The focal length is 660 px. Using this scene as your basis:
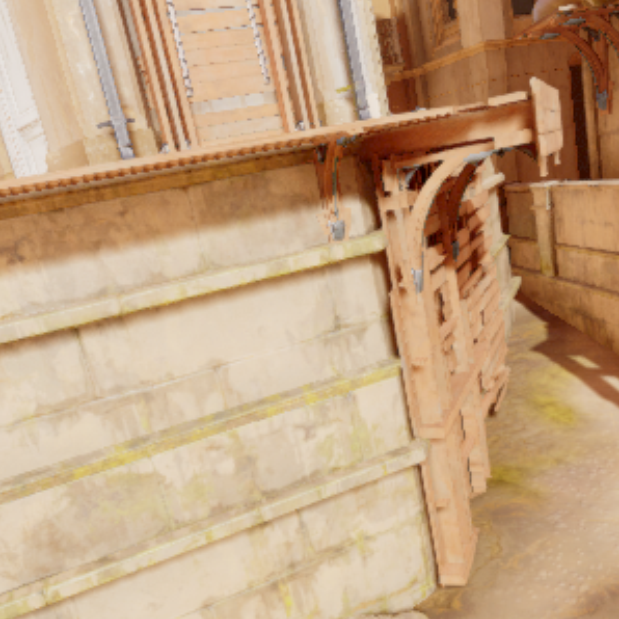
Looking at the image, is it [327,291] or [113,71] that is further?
[113,71]

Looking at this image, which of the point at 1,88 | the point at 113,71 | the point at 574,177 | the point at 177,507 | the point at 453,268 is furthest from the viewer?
the point at 574,177

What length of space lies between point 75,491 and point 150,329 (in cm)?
150

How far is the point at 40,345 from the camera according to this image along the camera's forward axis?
18.0 feet

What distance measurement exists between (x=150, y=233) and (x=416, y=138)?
99.6 inches

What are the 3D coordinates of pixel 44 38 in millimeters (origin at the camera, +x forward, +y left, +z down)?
(7248, 2683, -2739)

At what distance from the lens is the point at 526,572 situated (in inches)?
273

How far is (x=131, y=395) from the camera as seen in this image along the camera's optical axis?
578 cm

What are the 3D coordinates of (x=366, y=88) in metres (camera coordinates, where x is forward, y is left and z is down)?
(8.26, -0.72, -2.64)

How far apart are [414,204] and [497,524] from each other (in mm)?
4025

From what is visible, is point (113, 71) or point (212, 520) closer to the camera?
point (212, 520)

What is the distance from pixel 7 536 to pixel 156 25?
17.3ft

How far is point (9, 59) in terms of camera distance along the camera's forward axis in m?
8.87

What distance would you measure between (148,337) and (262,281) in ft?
3.66

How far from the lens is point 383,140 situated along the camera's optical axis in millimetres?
6313

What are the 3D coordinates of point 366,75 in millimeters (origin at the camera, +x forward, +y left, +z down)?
(8250, -717, -2784)

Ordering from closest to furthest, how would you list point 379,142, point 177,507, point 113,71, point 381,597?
point 177,507 → point 379,142 → point 381,597 → point 113,71

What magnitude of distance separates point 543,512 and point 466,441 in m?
1.25

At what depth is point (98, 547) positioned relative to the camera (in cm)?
573

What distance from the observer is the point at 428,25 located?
19502 mm

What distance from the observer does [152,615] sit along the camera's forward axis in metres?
5.95

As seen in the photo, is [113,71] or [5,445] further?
[113,71]

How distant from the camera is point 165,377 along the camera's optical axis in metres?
5.86
